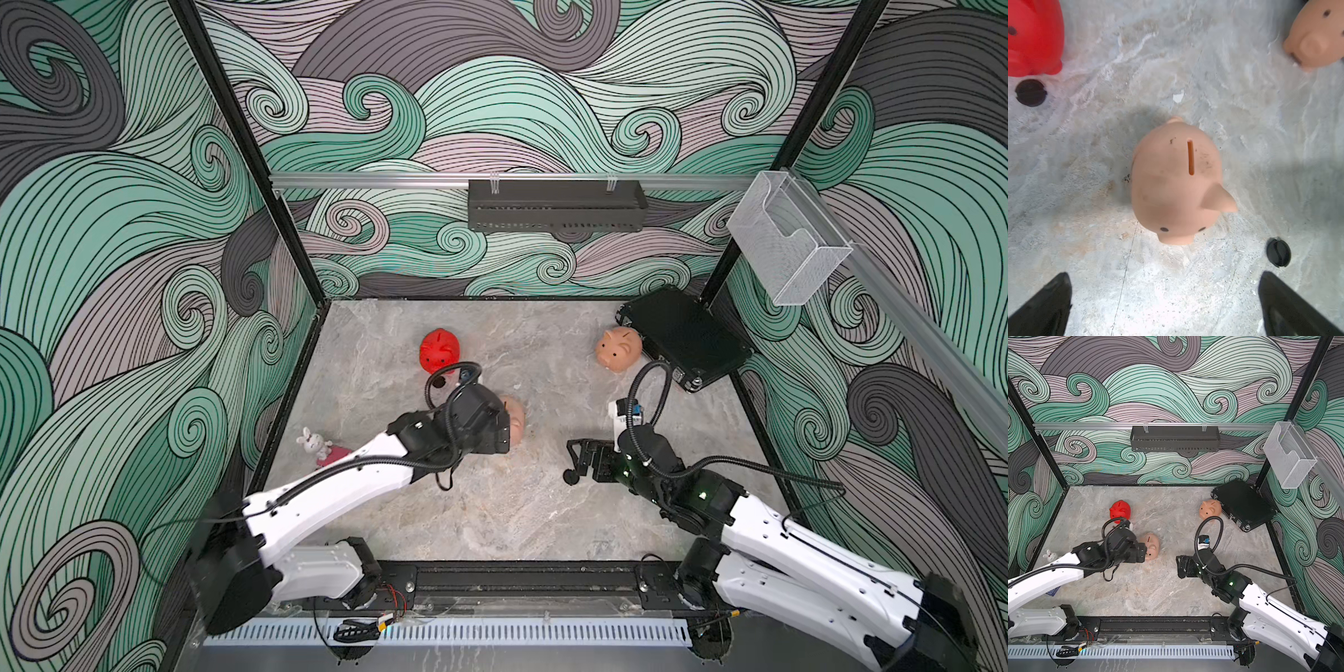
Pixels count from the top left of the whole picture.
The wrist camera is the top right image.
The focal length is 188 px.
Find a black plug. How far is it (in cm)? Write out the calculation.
Pixel: (1031, 92)
Edges: (1025, 105), (1036, 79)
Span in the image = √((1036 − 1025)² + (105 − 79)²) = 28 px
True span ≈ 3.6 cm
Distance from the camera = focal length × true span ÷ span in the image = 188 × 3.6 ÷ 28 = 24.2 cm
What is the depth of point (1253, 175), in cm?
29.5
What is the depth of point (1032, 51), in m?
0.20
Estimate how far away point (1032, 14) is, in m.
0.18
